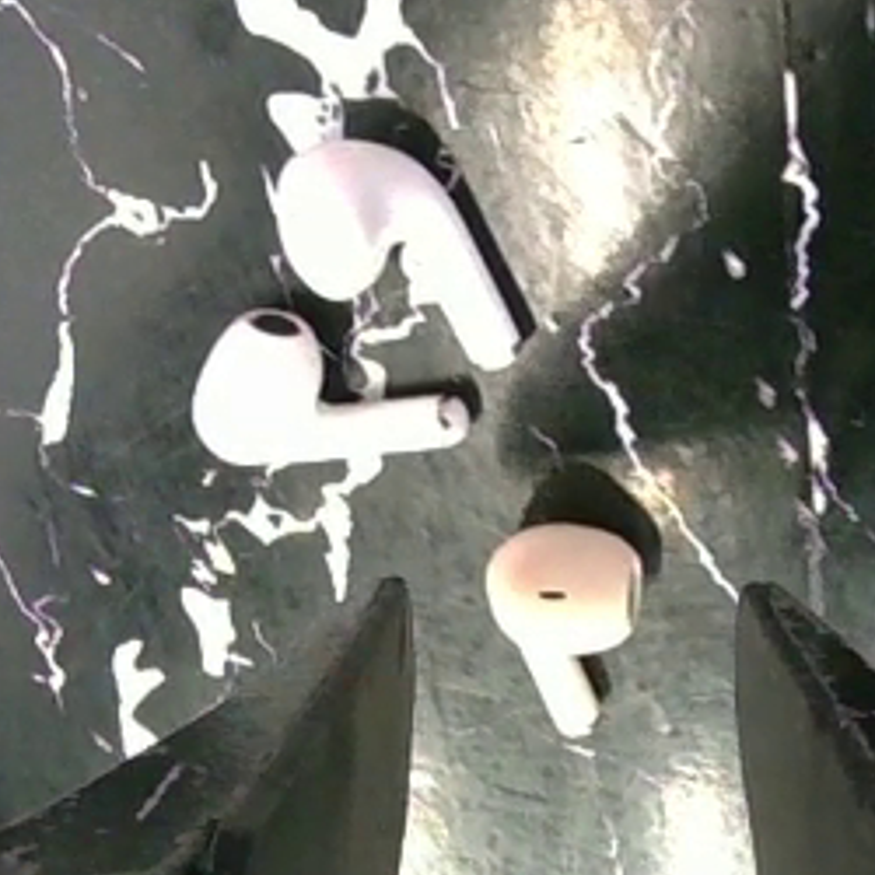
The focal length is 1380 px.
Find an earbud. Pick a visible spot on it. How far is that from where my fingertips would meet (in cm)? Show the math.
Where the fingertips would meet: pixel (564, 617), depth ≈ 14.9 cm
Earbud: pixel (351, 197), depth ≈ 14.5 cm
Forward = object depth - fingertip depth = 14.5 - 14.9 = -0.4 cm
Right of the fingertips ≈ -2.3 cm
Down from the fingertips ≈ -4.5 cm
Distance = sqrt(forward^2 + right^2 + down^2) = sqrt((-0.4)^2 + (-2.3)^2 + (-4.5)^2) = 5.1 cm
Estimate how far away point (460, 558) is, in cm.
17.5
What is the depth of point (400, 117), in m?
0.15
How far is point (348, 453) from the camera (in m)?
0.17
